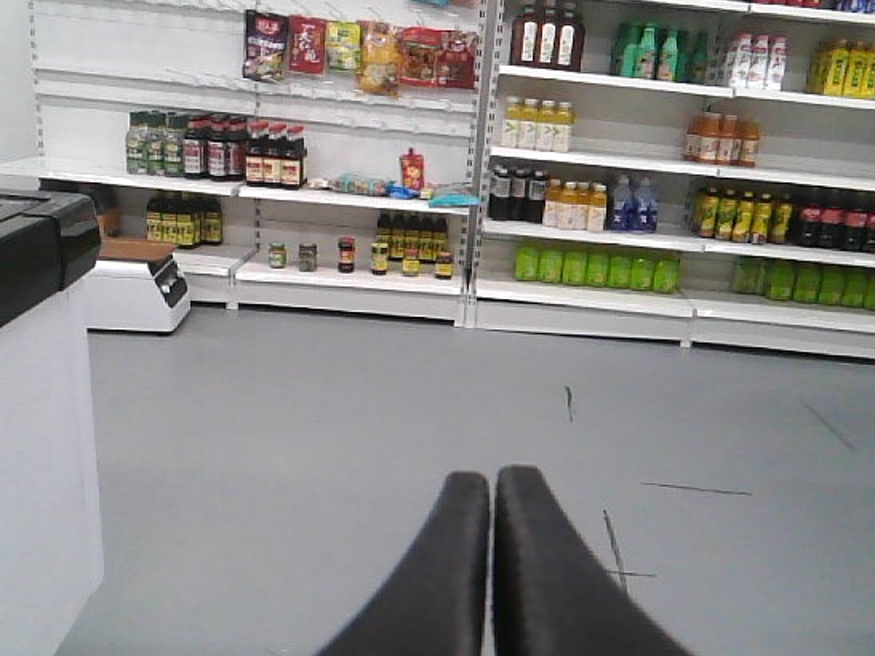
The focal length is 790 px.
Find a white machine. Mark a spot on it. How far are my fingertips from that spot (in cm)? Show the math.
Where the fingertips would meet: pixel (494, 521), depth ~ 12.0 cm
White machine: pixel (136, 290), depth ~ 268.0 cm
Ahead = object depth - fingertip depth = 268.0 - 12.0 = 256.0 cm
Right of the fingertips ~ -119.7 cm
Down from the fingertips ~ -14.1 cm
Distance = sqrt(ahead**2 + right**2 + down**2) = sqrt(256.0**2 + (-119.7)**2 + (-14.1)**2) = 283.0 cm
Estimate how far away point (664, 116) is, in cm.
325.7
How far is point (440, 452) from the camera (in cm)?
211.8
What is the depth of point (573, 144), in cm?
329.0
